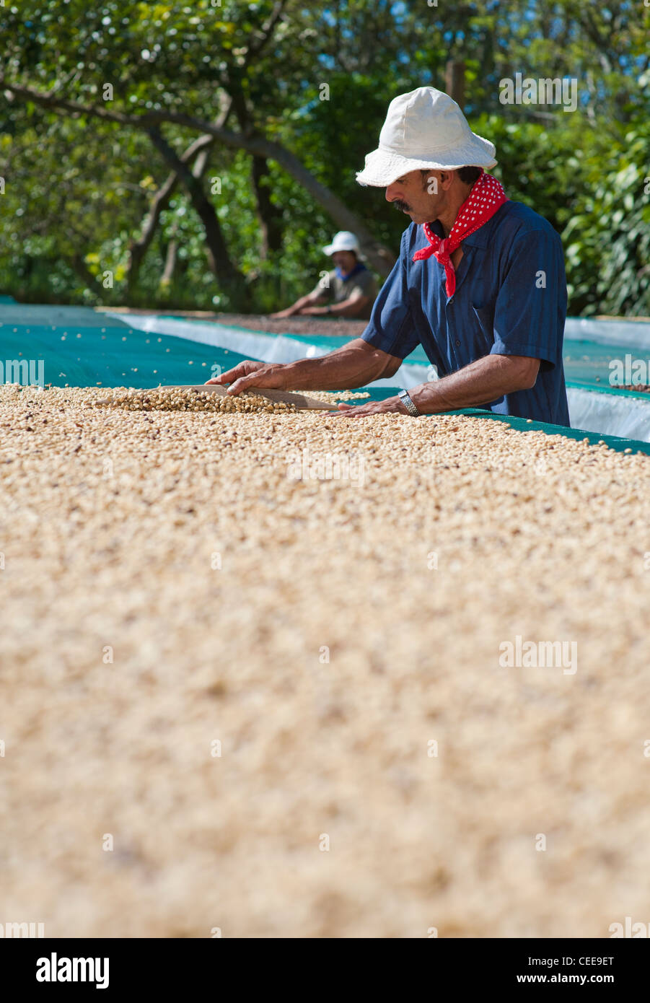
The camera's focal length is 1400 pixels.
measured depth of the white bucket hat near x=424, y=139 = 10.2 feet
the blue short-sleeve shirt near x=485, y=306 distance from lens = 10.9 feet
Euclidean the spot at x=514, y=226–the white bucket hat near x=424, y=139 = 0.9 feet
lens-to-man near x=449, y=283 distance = 10.9 feet
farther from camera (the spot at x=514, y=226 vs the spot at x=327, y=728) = the spot at x=514, y=226
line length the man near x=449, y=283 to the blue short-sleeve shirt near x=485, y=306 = 0.3 feet
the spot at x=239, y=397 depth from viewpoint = 10.9 feet
